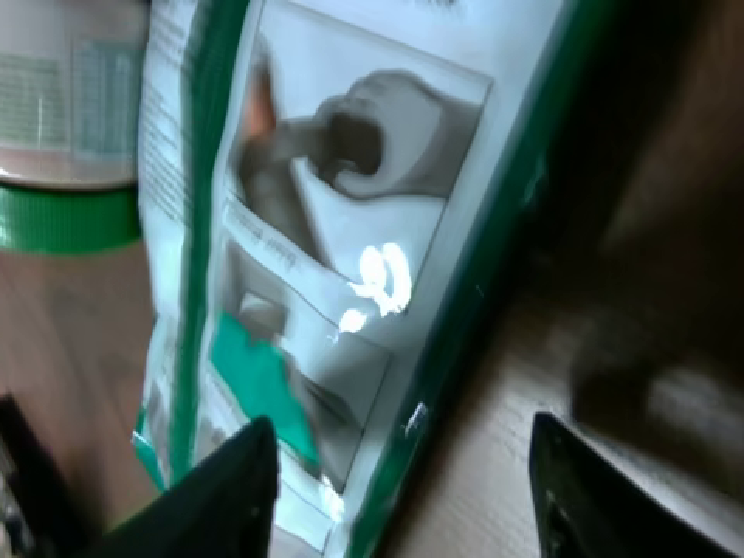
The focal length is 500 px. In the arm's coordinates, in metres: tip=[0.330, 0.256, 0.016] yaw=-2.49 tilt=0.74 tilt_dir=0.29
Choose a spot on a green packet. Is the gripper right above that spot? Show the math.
Green packet: pixel (349, 118)
Going straight down, the gripper lands at: (410, 450)
Offset right in the image ≈ -0.005 m
Offset up in the image ≈ 0.062 m
Image right, in the arm's axes = (cos(yaw), sin(yaw)) = (cos(-2.49), sin(-2.49)) = (-0.795, -0.606)
Image up, in the arm's axes = (-sin(yaw), cos(yaw)) = (0.606, -0.795)
Move = offset right · image right + offset up · image up = -0.005 · (-0.795, -0.606) + 0.062 · (0.606, -0.795) = (0.042, -0.046) m
Target = tip + move = (0.330, 0.256) + (0.042, -0.046) = (0.372, 0.210) m
Length of the move = √(0.042² + (-0.046)²) = 0.062 m
Lined up (within 0.02 m)? 0.062 ≥ 0.02, so no
